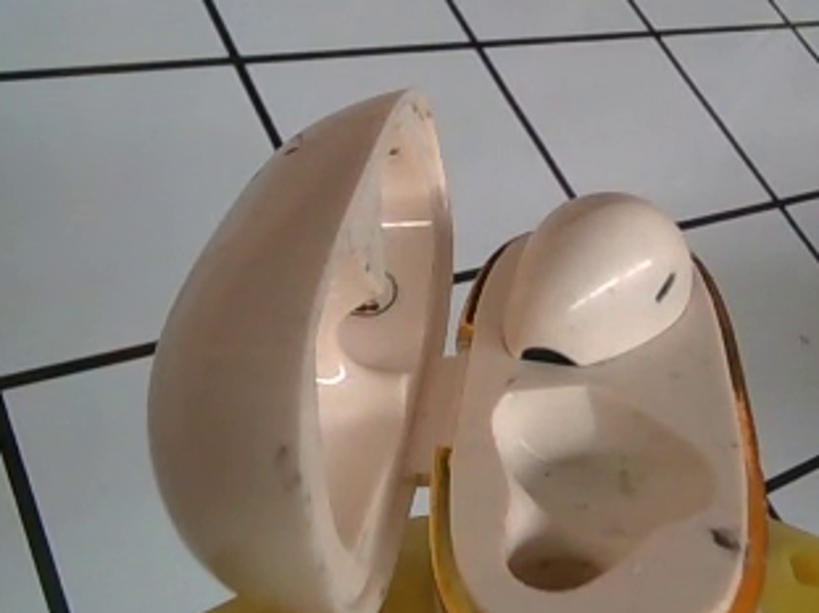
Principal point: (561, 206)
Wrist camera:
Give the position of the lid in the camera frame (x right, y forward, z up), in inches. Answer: (-0.6, 2.4, -0.3)
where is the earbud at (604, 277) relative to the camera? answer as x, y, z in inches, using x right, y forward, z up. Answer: (0.1, 3.4, -0.2)
